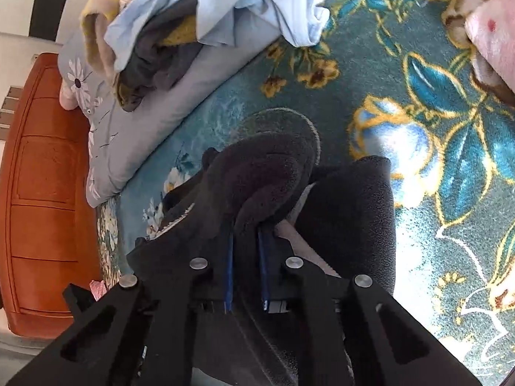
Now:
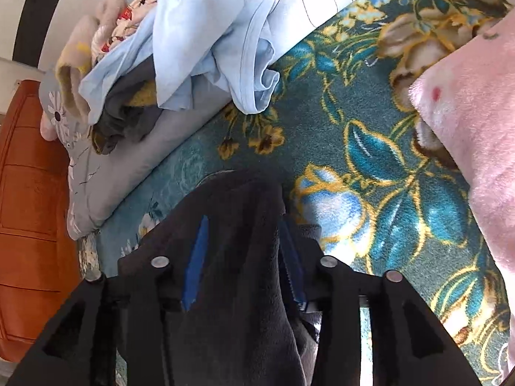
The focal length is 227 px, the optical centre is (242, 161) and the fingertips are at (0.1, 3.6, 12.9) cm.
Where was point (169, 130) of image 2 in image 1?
[205, 72]
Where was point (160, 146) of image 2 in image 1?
[193, 90]
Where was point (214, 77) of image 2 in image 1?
[260, 10]
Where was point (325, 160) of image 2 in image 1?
[385, 92]
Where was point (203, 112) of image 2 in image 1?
[245, 51]
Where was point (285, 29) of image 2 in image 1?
out of view
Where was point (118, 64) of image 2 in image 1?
[151, 4]
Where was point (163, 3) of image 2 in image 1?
out of view
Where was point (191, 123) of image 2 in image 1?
[231, 64]
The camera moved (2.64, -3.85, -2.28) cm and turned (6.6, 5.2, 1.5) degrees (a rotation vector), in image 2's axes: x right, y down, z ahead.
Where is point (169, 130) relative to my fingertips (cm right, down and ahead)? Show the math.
Match in image 1: (205, 72)
Lens distortion: too large to triangulate
Depth by eye ≈ 30.1 cm
Right of the camera ≈ -10.1 cm
Down from the camera ≈ -4.3 cm
Offset = (right, down, depth) - fingertips = (-10.1, -4.3, 30.1) - (0.1, 3.6, 12.9) = (-10.2, -7.9, 17.2) cm
Between the fingers? no
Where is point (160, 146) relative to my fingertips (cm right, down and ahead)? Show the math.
Match in image 1: (193, 90)
Lens distortion: too large to triangulate
Depth by eye ≈ 32.1 cm
Right of the camera ≈ -12.2 cm
Down from the camera ≈ -2.2 cm
Offset = (right, down, depth) - fingertips = (-12.2, -2.2, 32.1) - (0.1, 3.6, 12.9) = (-12.3, -5.8, 19.2) cm
Between the fingers? no
